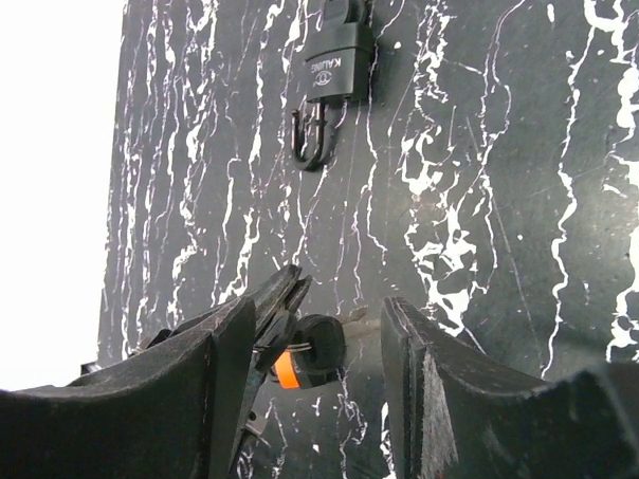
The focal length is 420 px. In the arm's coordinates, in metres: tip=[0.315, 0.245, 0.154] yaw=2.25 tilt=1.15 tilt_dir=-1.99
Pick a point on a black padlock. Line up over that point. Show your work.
Black padlock: pixel (340, 52)
Where the gripper would land: (482, 298)
Error right in the picture ≈ -0.085 m
Error up in the picture ≈ 0.172 m
Picture right, in the arm's axes = (cos(yaw), sin(yaw)) = (cos(2.25), sin(2.25)) = (-0.628, 0.778)
Picture up, in the arm's axes = (-sin(yaw), cos(yaw)) = (-0.778, -0.628)
Move = error right × picture right + error up × picture up = -0.085 × (-0.628, 0.778) + 0.172 × (-0.778, -0.628) = (-0.080, -0.174) m
Target = tip + move = (0.315, 0.245) + (-0.080, -0.174) = (0.235, 0.071) m
Distance to move = √((-0.080)² + (-0.174)²) = 0.192 m
Lined up before moving (within 0.02 m)? 0.192 ≥ 0.02, so no
